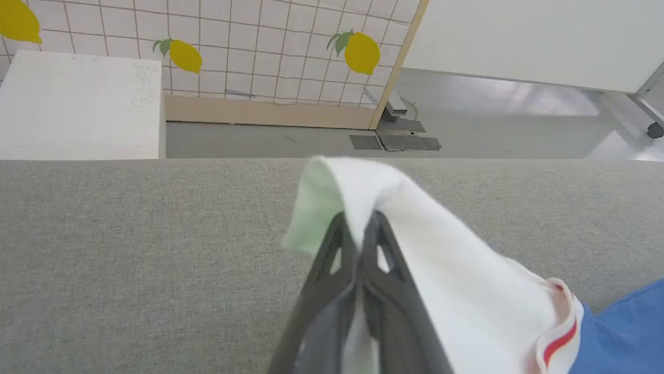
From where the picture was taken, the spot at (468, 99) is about 1.197 meters away.
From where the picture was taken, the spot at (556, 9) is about 1.047 meters away.
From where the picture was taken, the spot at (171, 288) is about 0.210 meters away.
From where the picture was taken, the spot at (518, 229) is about 0.317 meters away.
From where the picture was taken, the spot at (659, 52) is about 1.304 meters away.
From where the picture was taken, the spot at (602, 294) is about 0.286 meters away.
